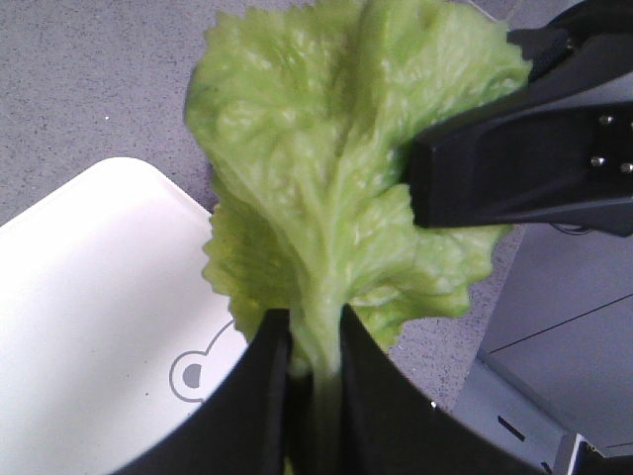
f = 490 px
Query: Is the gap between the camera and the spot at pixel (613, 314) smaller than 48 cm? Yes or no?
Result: No.
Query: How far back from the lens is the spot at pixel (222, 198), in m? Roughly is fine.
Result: 0.12 m.
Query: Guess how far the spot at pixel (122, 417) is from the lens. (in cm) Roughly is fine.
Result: 33 cm.
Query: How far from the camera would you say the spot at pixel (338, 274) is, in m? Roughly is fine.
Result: 0.11 m.
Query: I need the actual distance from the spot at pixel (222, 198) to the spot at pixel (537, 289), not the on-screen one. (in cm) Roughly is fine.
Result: 116 cm.
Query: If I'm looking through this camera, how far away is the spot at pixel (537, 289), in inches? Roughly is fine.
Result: 45 in.
